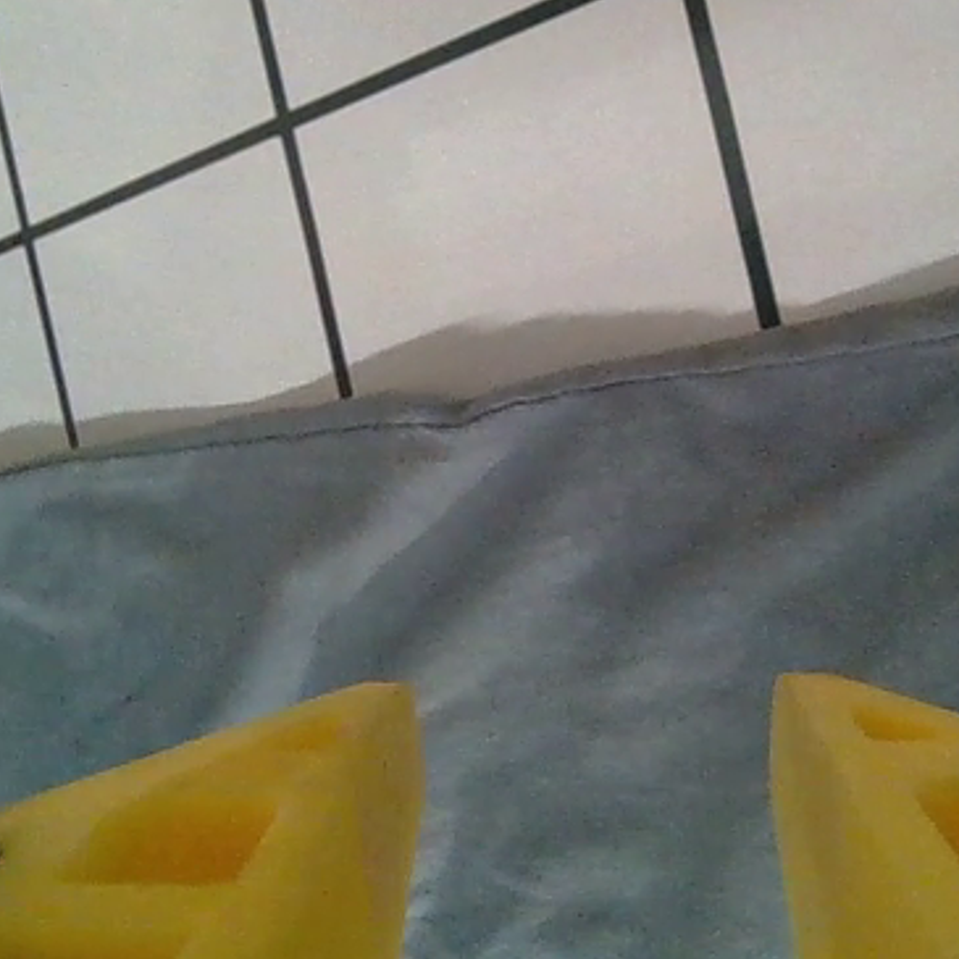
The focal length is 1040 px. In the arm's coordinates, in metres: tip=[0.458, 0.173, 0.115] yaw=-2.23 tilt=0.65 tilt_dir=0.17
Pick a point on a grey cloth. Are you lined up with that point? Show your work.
Grey cloth: at (784, 497)
Spot straight below the gripper: (870, 520)
Gap right in the image ≈ -0.015 m
Gap up in the image ≈ 0.003 m
Image right, in the arm's axes = (cos(yaw), sin(yaw)) = (cos(-2.23), sin(-2.23)) = (-0.612, -0.790)
Image up, in the arm's axes = (-sin(yaw), cos(yaw)) = (0.790, -0.612)
Move = gap right × image right + gap up × image up = -0.015 × (-0.612, -0.790) + 0.003 × (0.790, -0.612) = (0.012, 0.010) m
Target = tip + move = (0.458, 0.173) + (0.012, 0.010) = (0.470, 0.183) m
Length of the move = √(0.012² + 0.010²) = 0.016 m
Lined up (within 0.02 m)? 0.016 < 0.02, so yes
